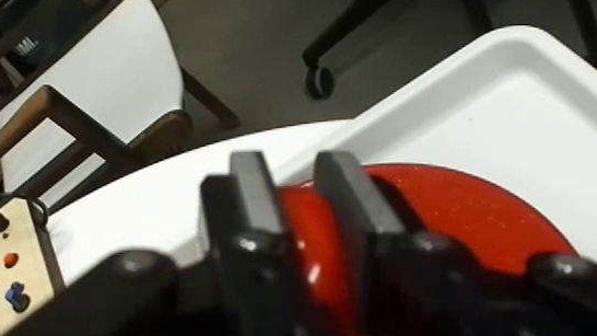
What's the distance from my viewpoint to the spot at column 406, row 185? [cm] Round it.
53 centimetres or so.
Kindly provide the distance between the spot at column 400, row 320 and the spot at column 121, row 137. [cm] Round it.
I get 123 centimetres.
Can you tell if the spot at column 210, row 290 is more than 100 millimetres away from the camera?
Yes
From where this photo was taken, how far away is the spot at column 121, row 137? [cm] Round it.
Close to 132 centimetres.
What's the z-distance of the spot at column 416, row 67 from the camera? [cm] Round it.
183 centimetres from the camera.
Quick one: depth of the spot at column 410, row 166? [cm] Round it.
It's 53 centimetres away.
